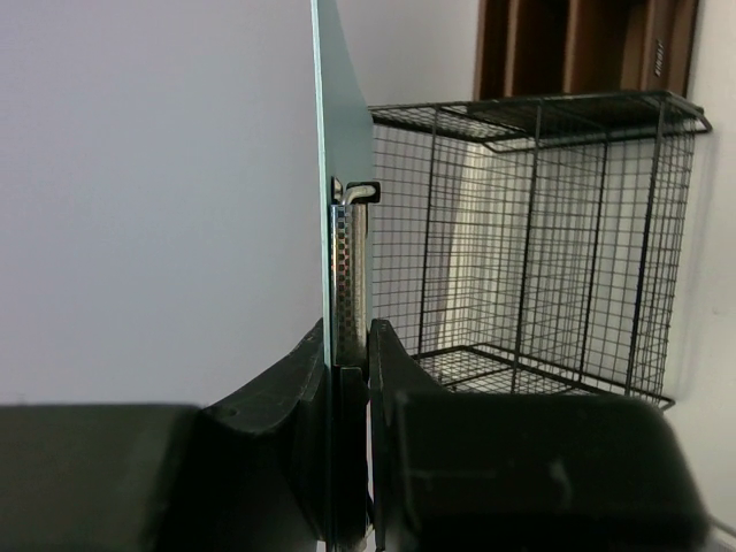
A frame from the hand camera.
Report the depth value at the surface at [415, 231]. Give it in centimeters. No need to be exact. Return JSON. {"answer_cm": 57}
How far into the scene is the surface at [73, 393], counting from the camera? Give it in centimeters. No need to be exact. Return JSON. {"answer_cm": 38}
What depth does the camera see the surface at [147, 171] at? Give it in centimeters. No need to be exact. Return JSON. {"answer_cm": 38}
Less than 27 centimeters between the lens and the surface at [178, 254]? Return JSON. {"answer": false}
